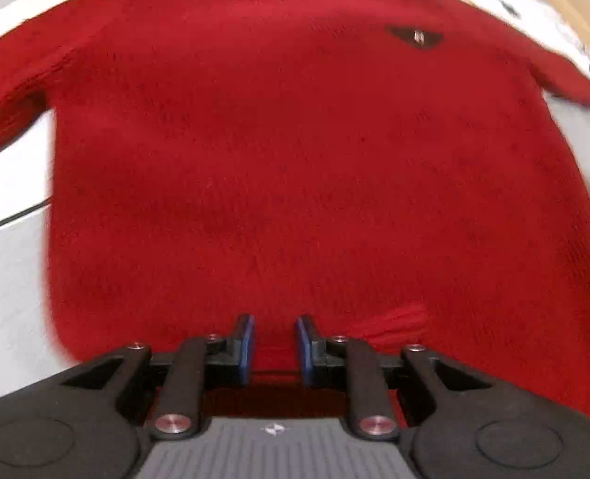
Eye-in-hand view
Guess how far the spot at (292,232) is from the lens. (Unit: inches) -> 8 inches
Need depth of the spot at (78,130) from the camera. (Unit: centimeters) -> 19 centimeters
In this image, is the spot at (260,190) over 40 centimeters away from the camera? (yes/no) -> no
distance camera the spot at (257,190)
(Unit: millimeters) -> 198 millimeters
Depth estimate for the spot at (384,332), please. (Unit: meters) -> 0.17 meters
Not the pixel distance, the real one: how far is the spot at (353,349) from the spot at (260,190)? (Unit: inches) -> 5 inches
